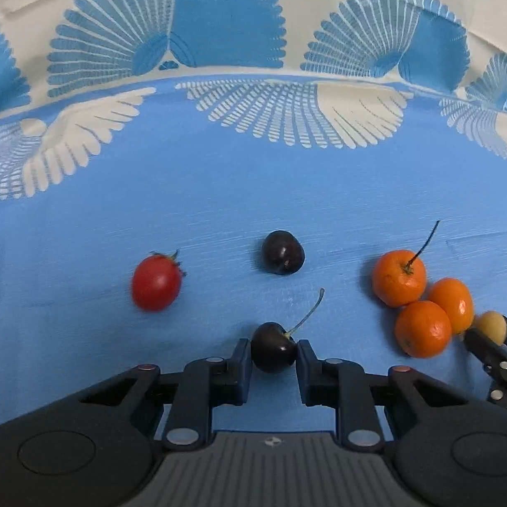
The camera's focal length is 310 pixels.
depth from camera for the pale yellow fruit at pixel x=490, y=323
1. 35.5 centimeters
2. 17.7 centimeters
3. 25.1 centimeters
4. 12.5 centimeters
2. 17.7 centimeters
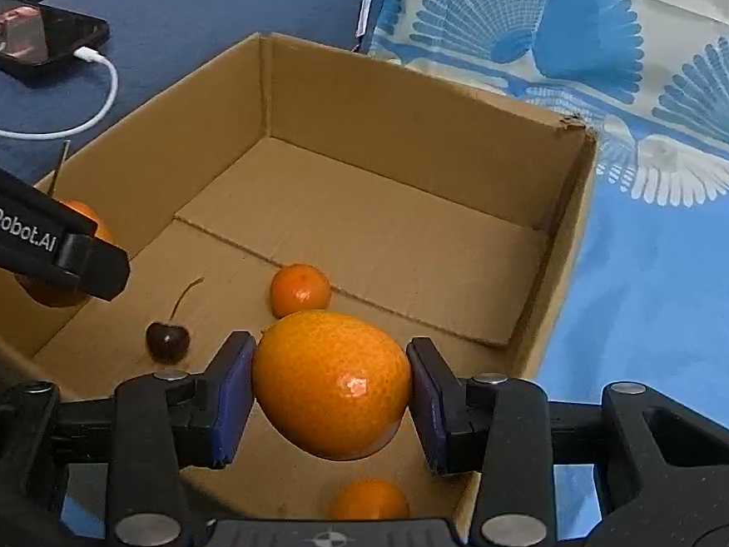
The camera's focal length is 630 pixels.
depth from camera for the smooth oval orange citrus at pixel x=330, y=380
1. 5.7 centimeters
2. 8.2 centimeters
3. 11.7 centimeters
3. 11.7 centimeters
